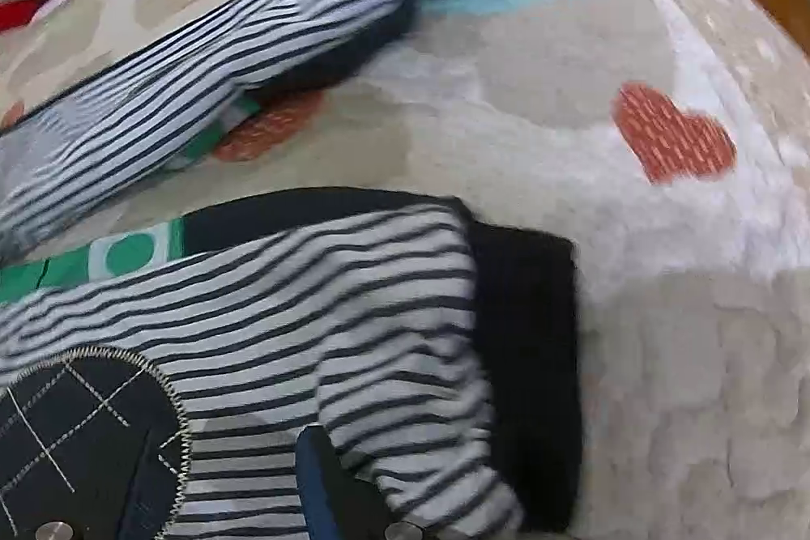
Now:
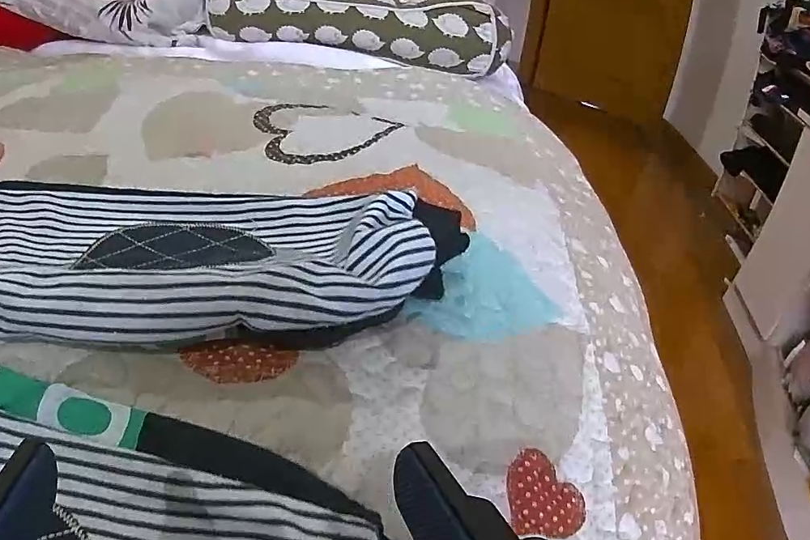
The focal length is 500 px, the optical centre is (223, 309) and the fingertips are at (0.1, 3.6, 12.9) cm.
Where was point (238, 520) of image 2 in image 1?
[296, 278]
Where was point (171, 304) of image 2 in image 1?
[167, 107]
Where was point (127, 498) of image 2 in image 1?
[187, 312]
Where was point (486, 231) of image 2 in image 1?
out of view
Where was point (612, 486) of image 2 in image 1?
[750, 108]
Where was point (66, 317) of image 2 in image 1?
[85, 176]
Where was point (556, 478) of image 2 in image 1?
[676, 110]
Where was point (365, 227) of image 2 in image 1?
out of view
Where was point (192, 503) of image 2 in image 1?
[248, 284]
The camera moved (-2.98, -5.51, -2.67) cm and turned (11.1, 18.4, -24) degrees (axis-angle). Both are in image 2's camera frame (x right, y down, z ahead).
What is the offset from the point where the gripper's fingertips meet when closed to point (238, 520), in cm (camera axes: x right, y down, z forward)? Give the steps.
Match in image 1: (296, 278)
Lens distortion: too large to triangulate
Estimated depth ≈ 15.4 cm
Right of the camera ≈ 0.5 cm
Down from the camera ≈ 7.0 cm
Offset = (right, down, depth) − fingertips = (0.5, 7.0, 15.4) − (0.1, 3.6, 12.9) = (0.4, 3.4, 2.5) cm
Between the fingers? no
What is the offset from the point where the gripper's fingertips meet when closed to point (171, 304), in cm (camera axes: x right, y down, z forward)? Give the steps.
Match in image 1: (167, 107)
Lens distortion: too large to triangulate
Estimated depth ≈ 21.1 cm
Right of the camera = (x − centre x) × depth ÷ focal length = (171 − 223) × 21.1 ÷ 500 = -2.2 cm
Down from the camera = (y − centre y) × depth ÷ focal length = (304 − 309) × 21.1 ÷ 500 = -0.2 cm
Offset = (right, down, depth) − fingertips = (-2.2, -0.2, 21.1) − (0.1, 3.6, 12.9) = (-2.3, -3.8, 8.2) cm
Between the fingers? no
